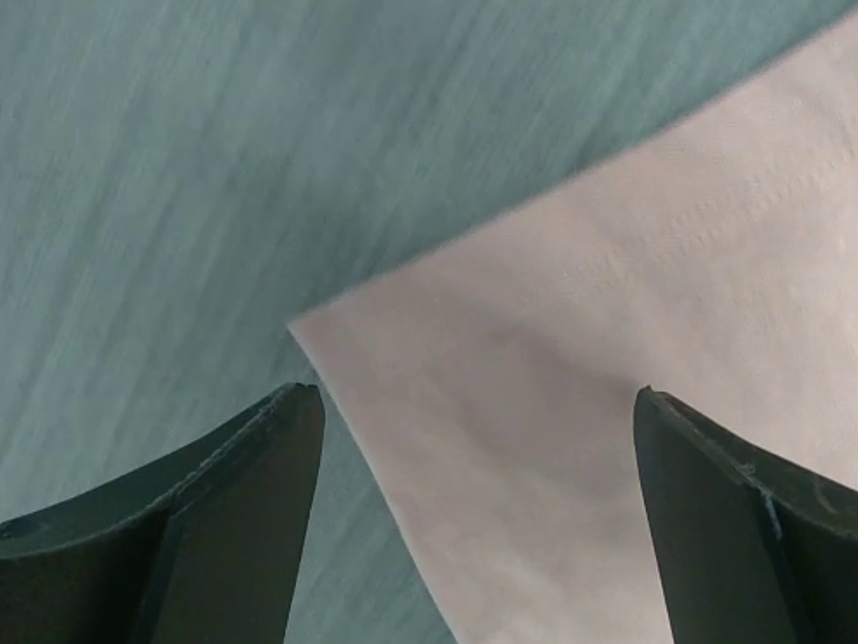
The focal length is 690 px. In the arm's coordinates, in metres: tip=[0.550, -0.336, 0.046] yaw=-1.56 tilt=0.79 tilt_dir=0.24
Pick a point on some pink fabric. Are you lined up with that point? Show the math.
Pink fabric: at (813, 261)
Spot straight below the gripper: (495, 384)
Offset right in the picture ~ 0.071 m
Offset up in the picture ~ 0.031 m
Picture right, in the arm's axes = (cos(yaw), sin(yaw)) = (cos(-1.56), sin(-1.56)) = (0.011, -1.000)
Picture up, in the arm's axes = (-sin(yaw), cos(yaw)) = (1.000, 0.011)
Move = offset right * picture right + offset up * picture up = 0.071 * (0.011, -1.000) + 0.031 * (1.000, 0.011) = (0.032, -0.071) m
Goal = tip + move = (0.550, -0.336) + (0.032, -0.071) = (0.582, -0.407) m
Length of the move = sqrt(0.032**2 + (-0.071)**2) = 0.078 m
Lined up (within 0.02 m)? 0.078 >= 0.02, so no
